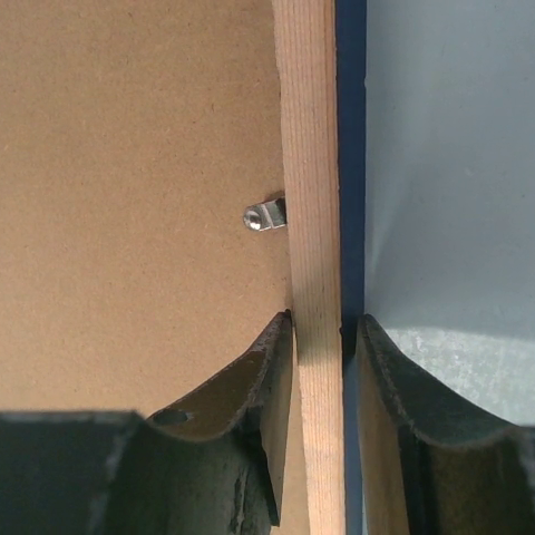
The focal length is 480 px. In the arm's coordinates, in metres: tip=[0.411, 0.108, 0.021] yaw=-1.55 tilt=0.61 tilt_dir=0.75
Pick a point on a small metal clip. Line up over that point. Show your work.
Small metal clip: pixel (263, 216)
Spot straight below the gripper: (323, 322)
Error right in the picture ≈ -0.021 m
Error up in the picture ≈ 0.030 m
Picture right, in the arm's axes = (cos(yaw), sin(yaw)) = (cos(-1.55), sin(-1.55)) = (0.021, -1.000)
Picture up, in the arm's axes = (-sin(yaw), cos(yaw)) = (1.000, 0.021)
Move = error right * picture right + error up * picture up = -0.021 * (0.021, -1.000) + 0.030 * (1.000, 0.021) = (0.030, 0.022) m
Goal = tip + move = (0.411, 0.108) + (0.030, 0.022) = (0.441, 0.130) m
Distance to move = sqrt(0.030^2 + 0.022^2) = 0.037 m
Lined up before moving (within 0.02 m)? 0.037 >= 0.02, so no
